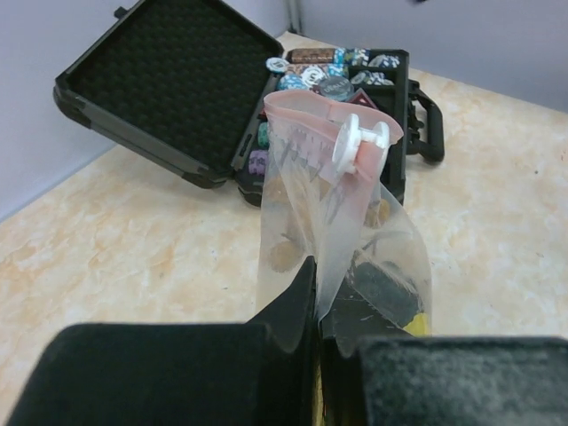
| estimated depth of the point at (x=24, y=236) | 551 mm |
| distance camera to the point at (x=19, y=335) | 453 mm |
| closest between the point at (x=456, y=262) and the point at (x=258, y=141) | The point at (x=456, y=262) |
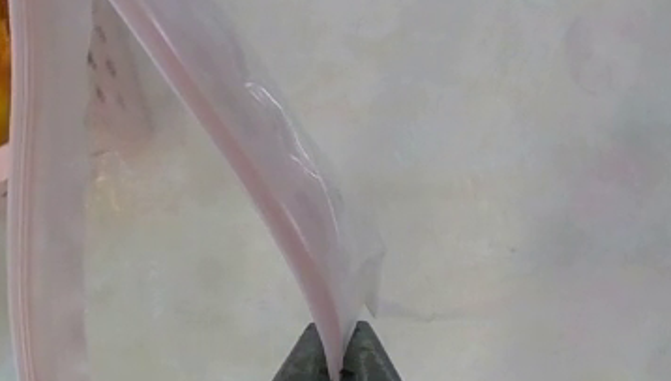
| estimated depth of the point at (x=486, y=160) | 307 mm |
| distance camera to the point at (x=516, y=368) | 299 mm |
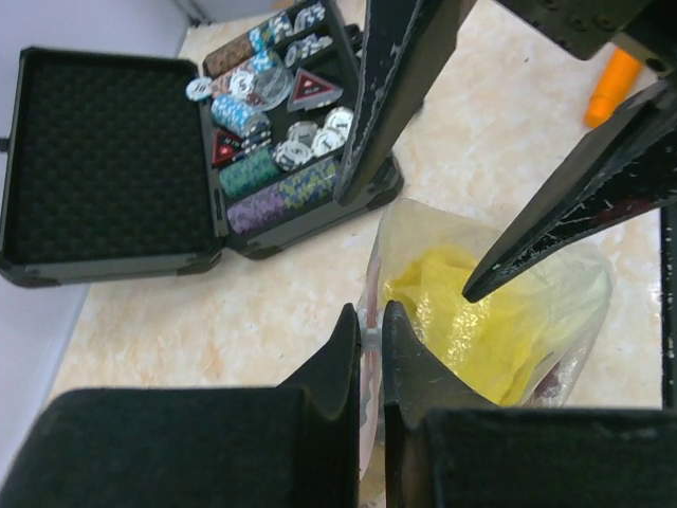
| estimated depth of the point at (x=280, y=369) | 501 mm |
| distance camera to the point at (x=656, y=397) | 346 mm |
